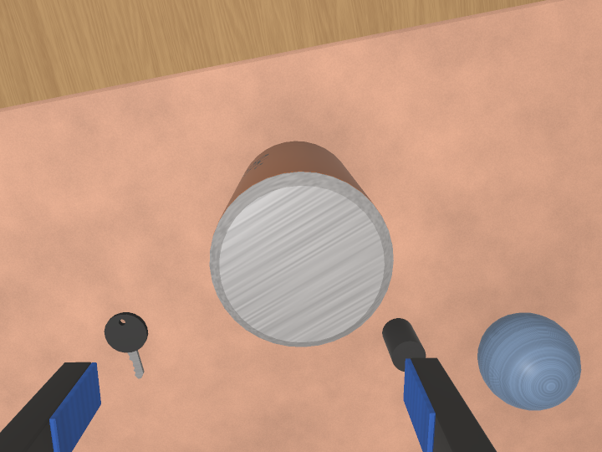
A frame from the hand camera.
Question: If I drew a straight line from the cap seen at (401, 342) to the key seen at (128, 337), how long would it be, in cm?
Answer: ~16.5 cm

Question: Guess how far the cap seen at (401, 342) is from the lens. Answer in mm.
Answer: ~288 mm

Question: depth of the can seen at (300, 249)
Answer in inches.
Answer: ~6.9 in

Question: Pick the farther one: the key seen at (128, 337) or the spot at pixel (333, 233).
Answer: the key seen at (128, 337)

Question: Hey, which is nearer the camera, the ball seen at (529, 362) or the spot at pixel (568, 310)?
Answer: the ball seen at (529, 362)

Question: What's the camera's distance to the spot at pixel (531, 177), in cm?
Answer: ~29.7 cm

